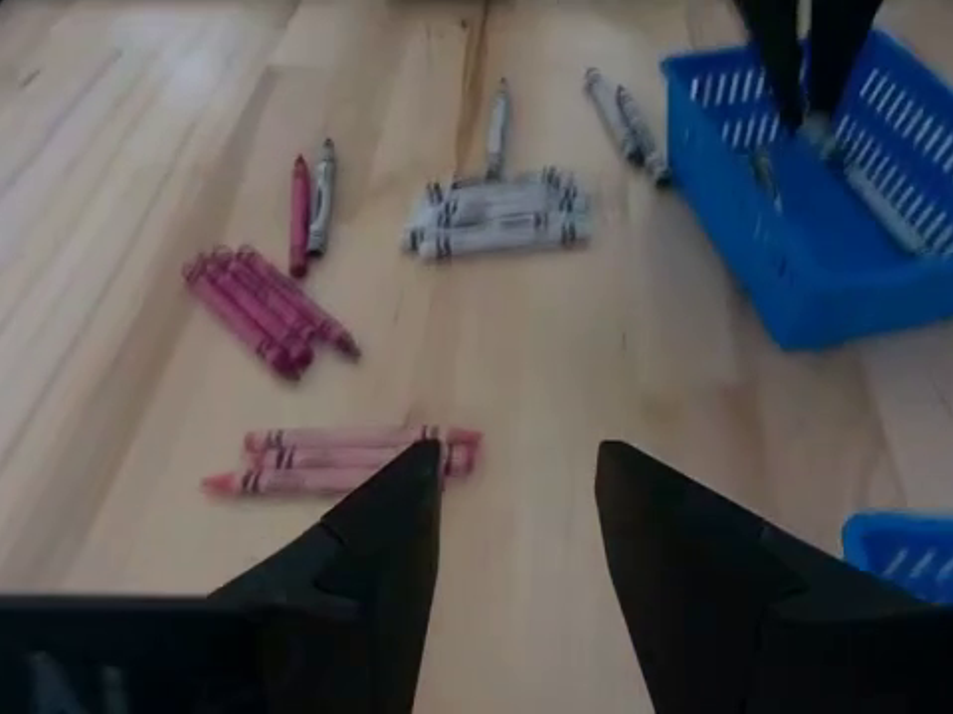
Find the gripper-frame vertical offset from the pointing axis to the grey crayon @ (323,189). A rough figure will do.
Up: 1 inch
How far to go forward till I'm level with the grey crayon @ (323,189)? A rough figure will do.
10 inches
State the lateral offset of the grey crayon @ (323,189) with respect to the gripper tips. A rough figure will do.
Left: 3 inches
